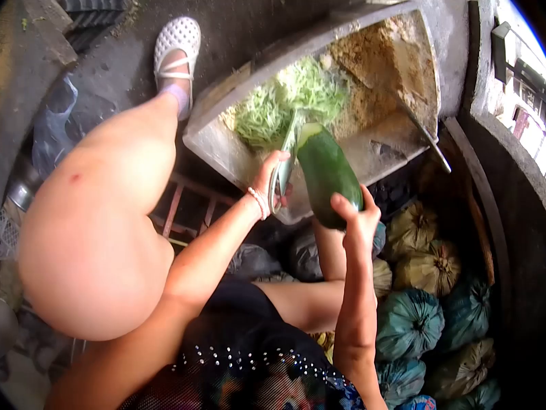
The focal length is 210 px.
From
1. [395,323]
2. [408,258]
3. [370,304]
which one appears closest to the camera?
[370,304]

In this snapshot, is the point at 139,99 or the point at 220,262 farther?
the point at 139,99

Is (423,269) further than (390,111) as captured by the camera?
Yes

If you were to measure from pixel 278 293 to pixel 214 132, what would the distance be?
363 mm

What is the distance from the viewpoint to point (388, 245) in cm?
92.0

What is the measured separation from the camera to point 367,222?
0.315 m

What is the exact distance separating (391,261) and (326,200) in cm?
74.9

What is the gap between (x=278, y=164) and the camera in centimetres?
34.3

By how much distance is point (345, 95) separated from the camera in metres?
0.466

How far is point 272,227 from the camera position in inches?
36.62

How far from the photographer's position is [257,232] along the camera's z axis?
0.971 metres

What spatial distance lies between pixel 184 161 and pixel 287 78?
0.354 meters

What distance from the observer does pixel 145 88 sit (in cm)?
35.0

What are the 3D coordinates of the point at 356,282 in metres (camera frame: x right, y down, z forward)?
(0.145, 0.132, 0.320)

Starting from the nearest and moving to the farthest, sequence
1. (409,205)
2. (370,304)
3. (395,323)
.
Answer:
1. (370,304)
2. (395,323)
3. (409,205)

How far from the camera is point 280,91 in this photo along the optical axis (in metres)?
0.406

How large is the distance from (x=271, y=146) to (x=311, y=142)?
107mm

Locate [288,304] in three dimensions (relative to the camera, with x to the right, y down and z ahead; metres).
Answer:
(0.036, 0.213, 0.412)

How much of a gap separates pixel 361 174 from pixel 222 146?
34.0 centimetres

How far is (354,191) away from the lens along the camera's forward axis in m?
0.340

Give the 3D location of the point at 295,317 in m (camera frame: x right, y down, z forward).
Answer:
(0.051, 0.243, 0.406)

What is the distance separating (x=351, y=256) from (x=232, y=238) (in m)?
0.197

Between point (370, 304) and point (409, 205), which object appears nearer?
point (370, 304)
